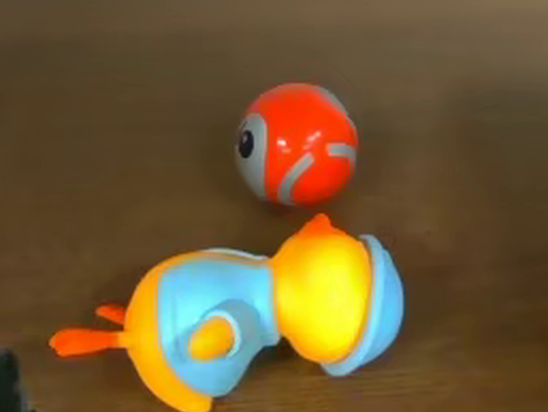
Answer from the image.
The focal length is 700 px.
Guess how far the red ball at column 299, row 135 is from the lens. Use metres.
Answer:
Around 0.311 m.
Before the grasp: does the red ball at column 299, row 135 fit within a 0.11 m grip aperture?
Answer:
Yes.
